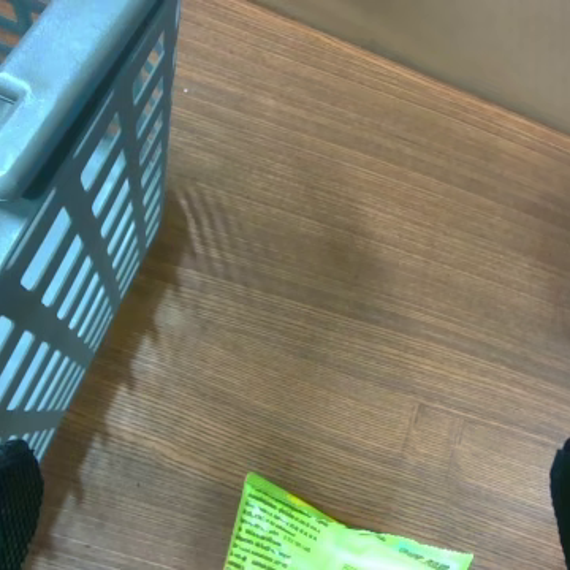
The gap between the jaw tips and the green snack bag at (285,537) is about 0.243 m.
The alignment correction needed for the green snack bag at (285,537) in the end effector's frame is 0.008 m left and 0.199 m down.
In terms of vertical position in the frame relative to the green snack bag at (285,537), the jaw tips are further up.
